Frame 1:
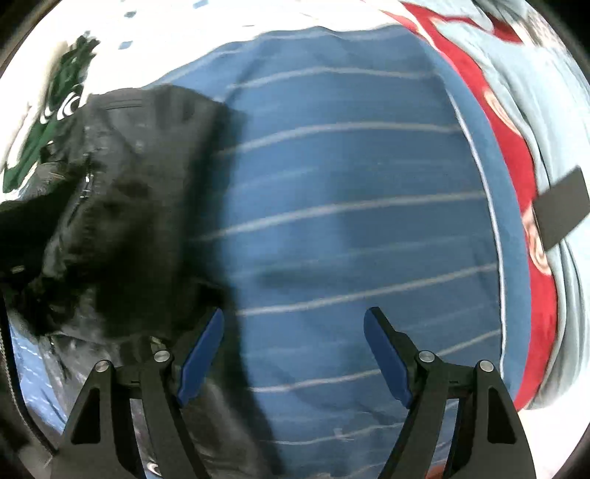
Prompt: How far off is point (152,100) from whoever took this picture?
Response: About 0.145 m.

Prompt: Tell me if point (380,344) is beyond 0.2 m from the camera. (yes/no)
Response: No.

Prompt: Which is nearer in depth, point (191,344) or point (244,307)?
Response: Point (191,344).

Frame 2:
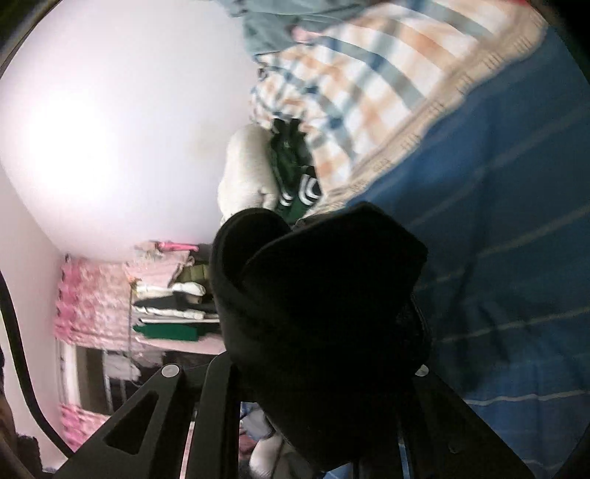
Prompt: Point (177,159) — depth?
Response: About 1.062 m.

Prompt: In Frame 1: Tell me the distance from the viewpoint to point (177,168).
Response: About 0.149 m.

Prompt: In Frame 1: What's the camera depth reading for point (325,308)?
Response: About 0.153 m.

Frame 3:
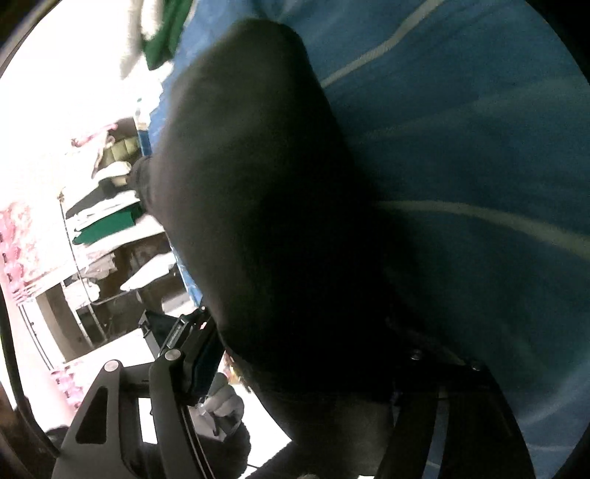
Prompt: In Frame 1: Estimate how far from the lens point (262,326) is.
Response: About 0.159 m.

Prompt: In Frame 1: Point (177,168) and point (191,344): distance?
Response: About 0.133 m.

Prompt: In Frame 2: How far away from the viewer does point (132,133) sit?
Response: About 0.819 m.

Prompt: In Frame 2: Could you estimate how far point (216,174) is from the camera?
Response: About 1.230 m.

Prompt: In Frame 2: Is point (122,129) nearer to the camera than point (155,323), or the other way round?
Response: Point (122,129).

